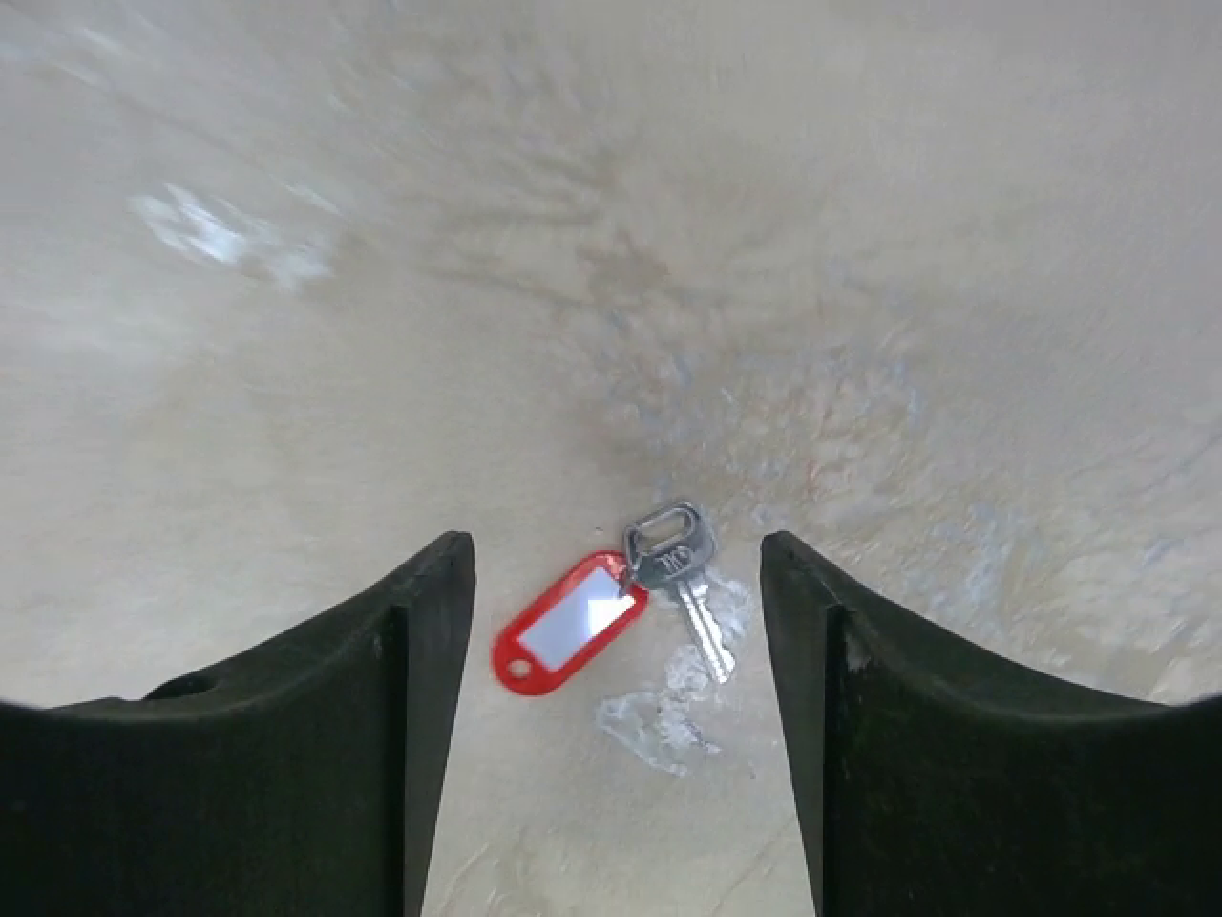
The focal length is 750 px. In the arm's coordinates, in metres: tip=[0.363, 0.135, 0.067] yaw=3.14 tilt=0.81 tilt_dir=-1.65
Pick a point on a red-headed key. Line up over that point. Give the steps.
Red-headed key: pixel (573, 625)
Where the gripper would land: (605, 511)
Gap right in the picture ≈ -0.009 m
Gap up in the picture ≈ -0.031 m
Picture right, in the arm's axes = (cos(yaw), sin(yaw)) = (cos(3.14), sin(3.14)) = (-1.000, 0.002)
Picture up, in the arm's axes = (-sin(yaw), cos(yaw)) = (-0.002, -1.000)
Move = gap right * picture right + gap up * picture up = -0.009 * (-1.000, 0.002) + (-0.031) * (-0.002, -1.000) = (0.009, 0.031) m
Target = tip + move = (0.363, 0.135) + (0.009, 0.031) = (0.372, 0.166) m
Distance to move = sqrt(0.009^2 + 0.031^2) = 0.032 m
Lined up to begin with (within 0.02 m)? 0.032 >= 0.02, so no
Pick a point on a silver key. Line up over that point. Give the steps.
Silver key: pixel (684, 574)
Where the gripper would land: (605, 511)
Gap right in the picture ≈ 0.021 m
Gap up in the picture ≈ -0.018 m
Picture right, in the arm's axes = (cos(yaw), sin(yaw)) = (cos(3.14), sin(3.14)) = (-1.000, 0.002)
Picture up, in the arm's axes = (-sin(yaw), cos(yaw)) = (-0.002, -1.000)
Move = gap right * picture right + gap up * picture up = 0.021 * (-1.000, 0.002) + (-0.018) * (-0.002, -1.000) = (-0.021, 0.018) m
Target = tip + move = (0.363, 0.135) + (-0.021, 0.018) = (0.342, 0.153) m
Distance to move = sqrt((-0.021)^2 + 0.018^2) = 0.028 m
Lined up to begin with (within 0.02 m)? 0.028 >= 0.02, so no
